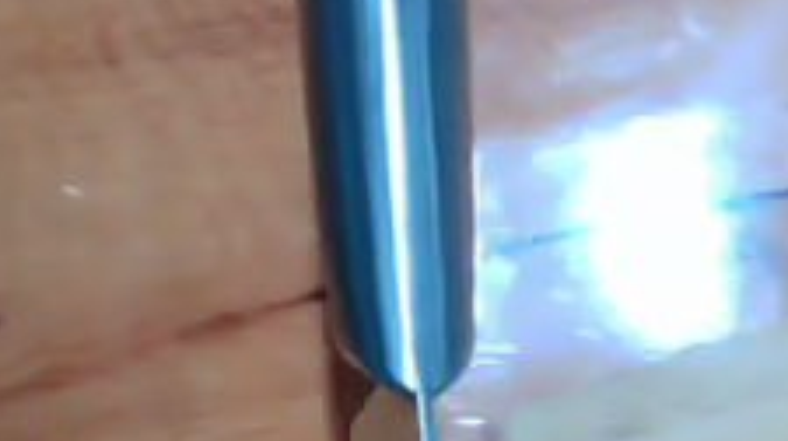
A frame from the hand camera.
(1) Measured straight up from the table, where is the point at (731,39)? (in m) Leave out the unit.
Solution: 0.000
